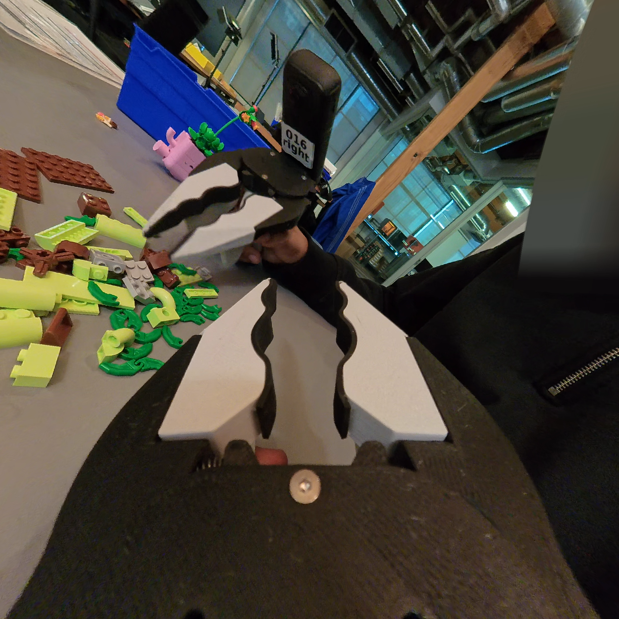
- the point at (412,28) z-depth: 327.8 centimetres.
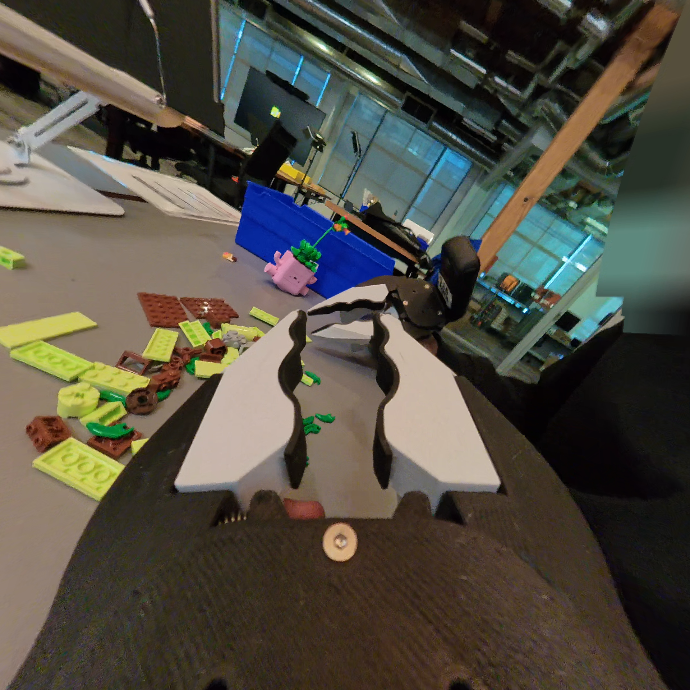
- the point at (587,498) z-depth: 23.9 centimetres.
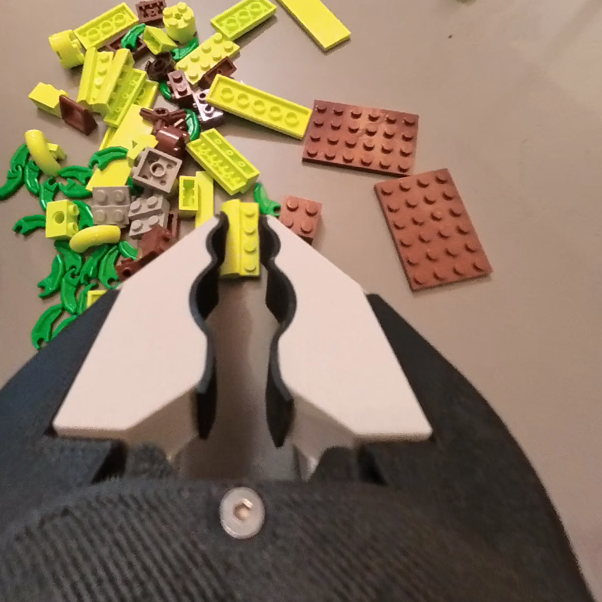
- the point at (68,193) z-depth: 15.2 centimetres.
